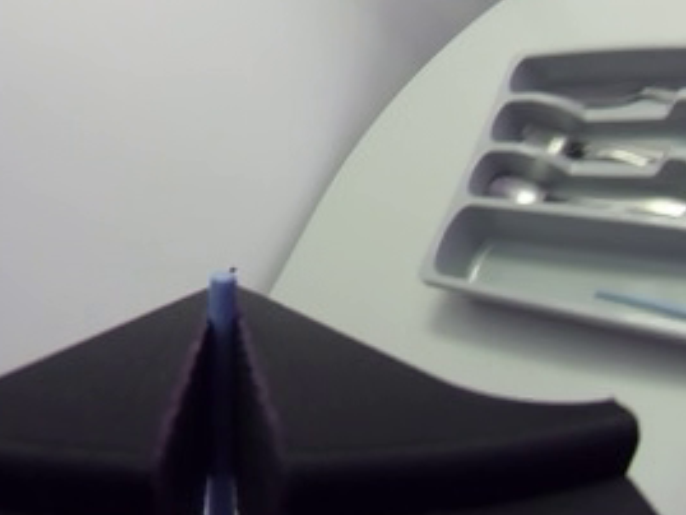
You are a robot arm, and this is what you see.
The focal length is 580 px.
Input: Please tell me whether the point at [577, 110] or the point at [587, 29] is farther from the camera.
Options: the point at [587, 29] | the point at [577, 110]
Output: the point at [587, 29]
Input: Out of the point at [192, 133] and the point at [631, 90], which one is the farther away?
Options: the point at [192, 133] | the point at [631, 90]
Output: the point at [192, 133]
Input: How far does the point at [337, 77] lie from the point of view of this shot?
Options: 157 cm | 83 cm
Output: 83 cm
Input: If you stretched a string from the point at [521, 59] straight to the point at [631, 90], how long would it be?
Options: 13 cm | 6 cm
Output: 13 cm
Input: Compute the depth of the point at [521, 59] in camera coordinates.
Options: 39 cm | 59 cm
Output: 59 cm
